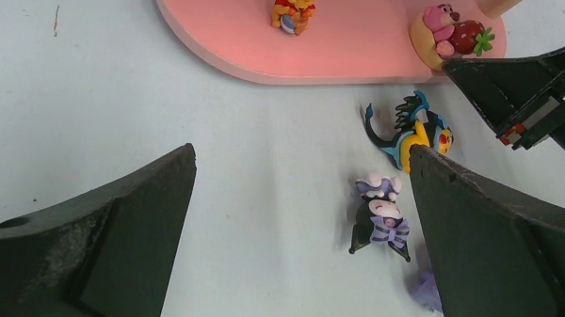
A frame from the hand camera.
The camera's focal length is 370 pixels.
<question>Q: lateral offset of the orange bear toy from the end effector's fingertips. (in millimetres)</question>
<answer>left 5 millimeters</answer>
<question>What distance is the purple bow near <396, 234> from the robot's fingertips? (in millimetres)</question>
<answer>153 millimeters</answer>
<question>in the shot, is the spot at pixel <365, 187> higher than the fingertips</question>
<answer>no</answer>
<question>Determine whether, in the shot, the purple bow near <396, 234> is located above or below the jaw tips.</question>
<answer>below</answer>
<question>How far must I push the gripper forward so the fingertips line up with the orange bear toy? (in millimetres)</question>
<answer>150 millimeters</answer>
